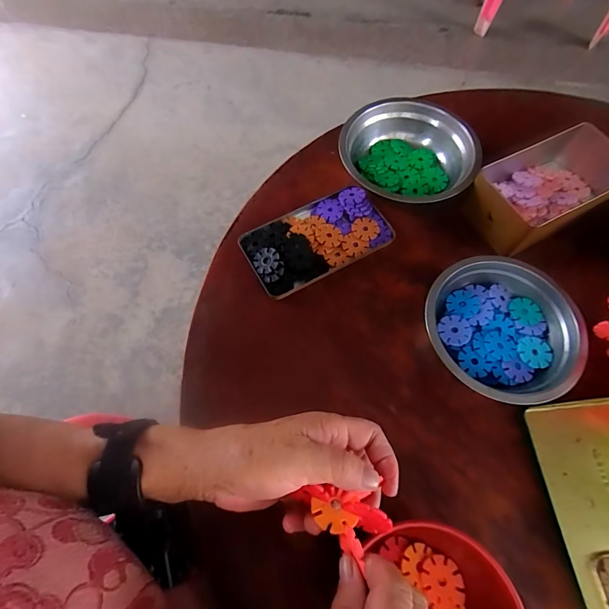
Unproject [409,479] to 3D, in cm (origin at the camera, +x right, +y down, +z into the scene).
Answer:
(9.3, 15.5, 31.2)

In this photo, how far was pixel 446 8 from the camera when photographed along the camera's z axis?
4.460 feet

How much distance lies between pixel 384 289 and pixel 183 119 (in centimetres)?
114.0

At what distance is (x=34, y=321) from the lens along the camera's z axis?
929mm

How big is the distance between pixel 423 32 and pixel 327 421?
1579 mm

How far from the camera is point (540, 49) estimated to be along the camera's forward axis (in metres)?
1.360

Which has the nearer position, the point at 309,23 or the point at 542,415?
the point at 542,415

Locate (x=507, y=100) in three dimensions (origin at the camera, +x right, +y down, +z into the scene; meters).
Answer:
(0.299, -0.300, 0.518)

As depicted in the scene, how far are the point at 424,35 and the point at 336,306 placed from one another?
142.1cm

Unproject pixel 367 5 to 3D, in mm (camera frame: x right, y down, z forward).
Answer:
(246, -1164, 1374)

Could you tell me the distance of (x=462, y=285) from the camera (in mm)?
377

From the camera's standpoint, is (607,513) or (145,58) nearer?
(607,513)

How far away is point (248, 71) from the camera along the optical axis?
1.258 metres

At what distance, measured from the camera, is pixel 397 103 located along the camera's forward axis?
44.5 cm

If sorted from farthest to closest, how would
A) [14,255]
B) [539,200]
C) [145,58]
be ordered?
[145,58], [14,255], [539,200]

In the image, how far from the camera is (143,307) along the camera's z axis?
947mm

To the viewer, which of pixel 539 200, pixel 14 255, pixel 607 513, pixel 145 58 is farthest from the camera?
pixel 145 58

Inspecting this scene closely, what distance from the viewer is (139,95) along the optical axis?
120.6cm

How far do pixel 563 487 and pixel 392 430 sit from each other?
0.155 meters

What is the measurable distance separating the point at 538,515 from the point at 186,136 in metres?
1.292

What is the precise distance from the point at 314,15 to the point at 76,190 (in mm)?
1115

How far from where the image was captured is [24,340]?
897 mm

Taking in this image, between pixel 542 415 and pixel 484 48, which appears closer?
pixel 542 415
